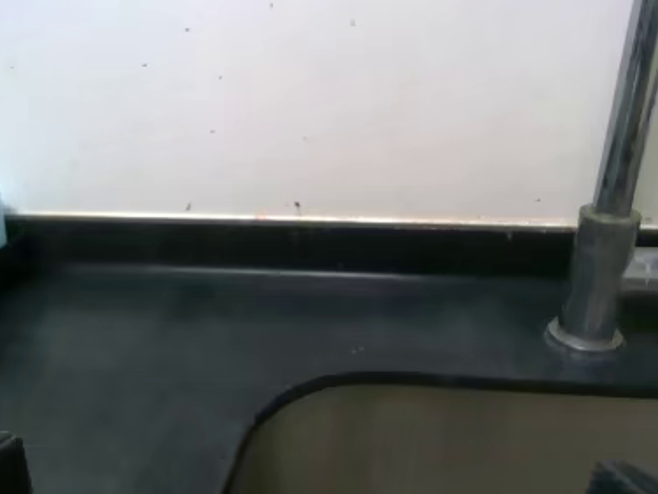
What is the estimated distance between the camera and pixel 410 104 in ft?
1.522

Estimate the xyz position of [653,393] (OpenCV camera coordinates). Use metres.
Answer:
(0.200, 0.090, 0.356)

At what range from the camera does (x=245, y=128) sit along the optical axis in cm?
48.3

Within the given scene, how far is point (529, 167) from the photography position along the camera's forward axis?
0.474m

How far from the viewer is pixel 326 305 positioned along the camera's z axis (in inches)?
17.73

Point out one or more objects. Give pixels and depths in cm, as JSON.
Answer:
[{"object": "faucet", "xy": [632, 148], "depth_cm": 35.1}]

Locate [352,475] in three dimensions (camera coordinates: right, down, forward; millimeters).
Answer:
(16, 150, 371)

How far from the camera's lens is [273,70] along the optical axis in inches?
18.22

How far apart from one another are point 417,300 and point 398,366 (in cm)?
8.8

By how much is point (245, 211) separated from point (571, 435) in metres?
0.311

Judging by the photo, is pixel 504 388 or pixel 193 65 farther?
pixel 193 65

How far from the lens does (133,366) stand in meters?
0.383

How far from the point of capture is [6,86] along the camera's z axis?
19.18 inches

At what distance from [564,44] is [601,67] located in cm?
3.3

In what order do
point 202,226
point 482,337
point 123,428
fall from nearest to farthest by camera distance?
point 123,428, point 482,337, point 202,226

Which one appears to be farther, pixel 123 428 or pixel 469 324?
pixel 469 324

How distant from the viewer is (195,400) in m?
0.351

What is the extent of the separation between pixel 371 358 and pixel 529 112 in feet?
0.758
